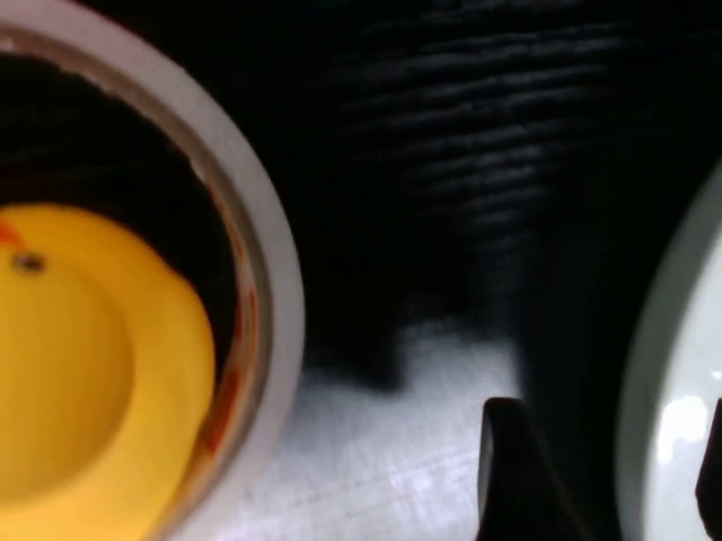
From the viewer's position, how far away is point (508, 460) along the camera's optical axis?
8.9 centimetres

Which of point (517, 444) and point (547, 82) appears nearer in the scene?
point (517, 444)

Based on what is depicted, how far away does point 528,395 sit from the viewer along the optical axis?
0.511 feet

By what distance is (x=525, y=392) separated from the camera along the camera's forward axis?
155 millimetres

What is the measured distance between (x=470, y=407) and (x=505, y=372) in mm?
11

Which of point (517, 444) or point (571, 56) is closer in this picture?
point (517, 444)

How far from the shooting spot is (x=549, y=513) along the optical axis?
0.08 m

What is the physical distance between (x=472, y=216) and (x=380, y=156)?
25 millimetres

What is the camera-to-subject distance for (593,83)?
145 mm

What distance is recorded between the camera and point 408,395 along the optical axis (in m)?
0.15

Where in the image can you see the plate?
[677, 428]

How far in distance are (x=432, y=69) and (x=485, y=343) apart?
2.32 inches

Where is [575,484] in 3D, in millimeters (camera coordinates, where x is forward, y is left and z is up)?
(165, -53, -49)

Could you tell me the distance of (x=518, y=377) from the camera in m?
0.15

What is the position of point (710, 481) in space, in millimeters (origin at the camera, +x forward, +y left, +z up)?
(113, -58, -33)

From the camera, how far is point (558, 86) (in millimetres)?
143

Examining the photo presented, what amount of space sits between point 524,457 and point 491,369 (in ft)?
0.20
